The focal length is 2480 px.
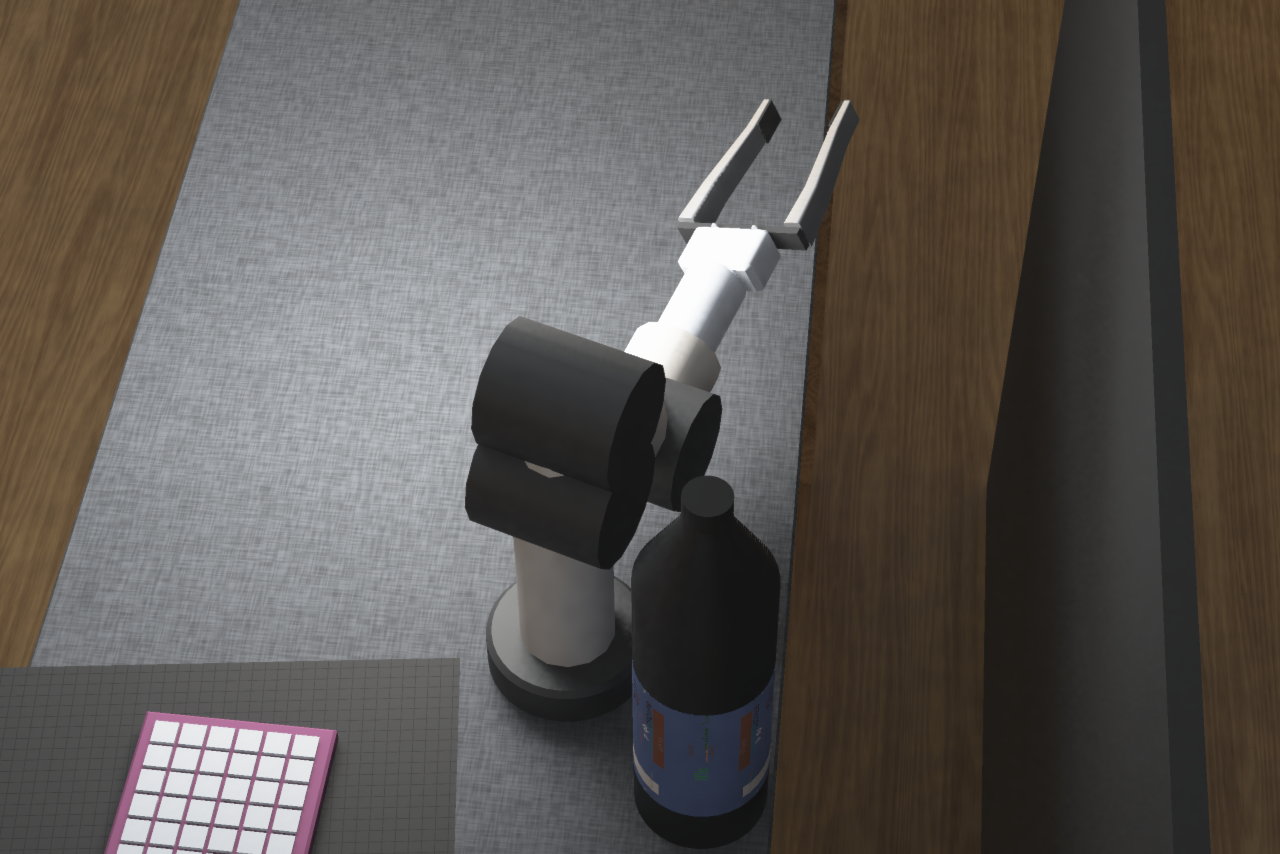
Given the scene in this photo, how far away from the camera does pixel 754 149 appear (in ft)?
5.998

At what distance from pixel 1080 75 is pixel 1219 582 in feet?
2.912

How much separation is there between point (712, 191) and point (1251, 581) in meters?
1.287

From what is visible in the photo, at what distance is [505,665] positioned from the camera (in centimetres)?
165.7

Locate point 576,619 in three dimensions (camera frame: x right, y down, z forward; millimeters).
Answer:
(-41, 126, 1617)

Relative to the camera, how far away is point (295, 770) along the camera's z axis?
63.99 inches

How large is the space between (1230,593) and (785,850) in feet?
2.038

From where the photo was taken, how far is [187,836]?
1.594m

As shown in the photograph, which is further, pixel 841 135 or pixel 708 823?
pixel 841 135

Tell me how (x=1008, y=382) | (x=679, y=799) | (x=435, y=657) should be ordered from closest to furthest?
(x=679, y=799), (x=435, y=657), (x=1008, y=382)

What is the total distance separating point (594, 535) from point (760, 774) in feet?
0.645

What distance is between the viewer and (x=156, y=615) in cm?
172.8

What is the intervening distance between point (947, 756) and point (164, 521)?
46.39 inches

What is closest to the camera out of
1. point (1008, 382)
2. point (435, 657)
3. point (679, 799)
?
point (679, 799)

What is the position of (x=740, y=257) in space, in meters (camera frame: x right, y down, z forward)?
(0.070, -0.118, 1.726)

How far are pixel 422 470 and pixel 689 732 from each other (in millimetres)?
393

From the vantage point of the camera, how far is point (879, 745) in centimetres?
271.1

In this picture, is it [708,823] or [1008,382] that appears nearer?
[708,823]

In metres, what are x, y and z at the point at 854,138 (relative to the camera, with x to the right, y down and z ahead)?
(0.289, -0.388, 3.334)

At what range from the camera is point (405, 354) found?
1885mm

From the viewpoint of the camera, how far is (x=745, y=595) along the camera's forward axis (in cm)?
142.5

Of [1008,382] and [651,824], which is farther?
[1008,382]

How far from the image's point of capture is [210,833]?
1.599 metres
